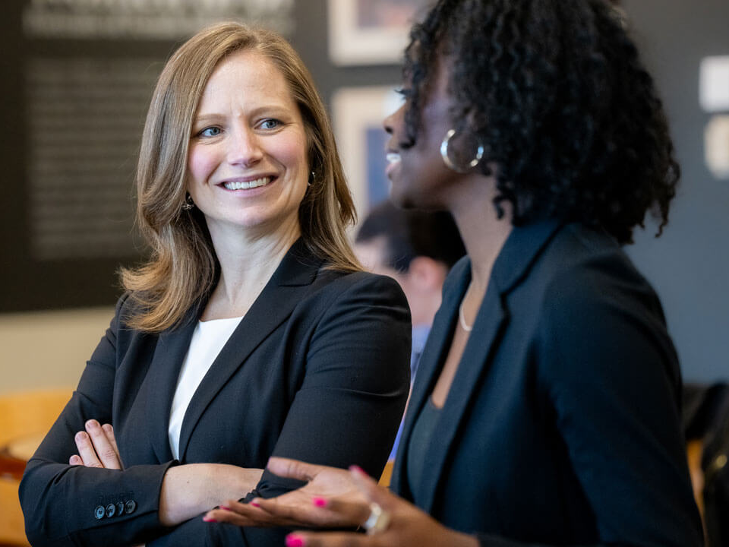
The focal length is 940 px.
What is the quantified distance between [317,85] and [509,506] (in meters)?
4.83

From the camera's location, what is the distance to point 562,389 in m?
1.25

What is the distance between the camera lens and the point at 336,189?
2167 mm

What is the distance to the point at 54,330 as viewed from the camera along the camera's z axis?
5232 millimetres

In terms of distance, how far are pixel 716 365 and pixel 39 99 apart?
4198 mm

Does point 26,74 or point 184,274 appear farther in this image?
point 26,74

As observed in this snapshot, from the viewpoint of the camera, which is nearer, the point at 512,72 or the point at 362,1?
the point at 512,72

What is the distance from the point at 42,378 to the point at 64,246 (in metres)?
0.75

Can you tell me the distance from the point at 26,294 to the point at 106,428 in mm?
3434

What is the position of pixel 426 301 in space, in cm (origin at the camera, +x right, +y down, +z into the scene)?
(23, 11, 357)

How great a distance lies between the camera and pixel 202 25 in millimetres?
5469

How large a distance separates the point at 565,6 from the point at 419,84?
0.79 feet

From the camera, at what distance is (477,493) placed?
1336mm

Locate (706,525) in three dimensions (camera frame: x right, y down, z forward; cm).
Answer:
(100, 73, 279)

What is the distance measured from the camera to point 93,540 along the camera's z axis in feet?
5.95

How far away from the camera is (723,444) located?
3.22 meters

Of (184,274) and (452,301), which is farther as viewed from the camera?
(184,274)

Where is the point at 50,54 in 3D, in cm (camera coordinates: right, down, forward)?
(-175, -122, 517)

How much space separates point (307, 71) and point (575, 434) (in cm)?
116

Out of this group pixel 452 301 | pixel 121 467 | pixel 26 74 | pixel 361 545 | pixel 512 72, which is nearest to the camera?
pixel 361 545

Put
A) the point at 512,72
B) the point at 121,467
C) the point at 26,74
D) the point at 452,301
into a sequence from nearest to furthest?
the point at 512,72, the point at 452,301, the point at 121,467, the point at 26,74

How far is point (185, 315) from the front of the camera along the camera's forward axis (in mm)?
2091

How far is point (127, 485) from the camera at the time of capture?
180 centimetres
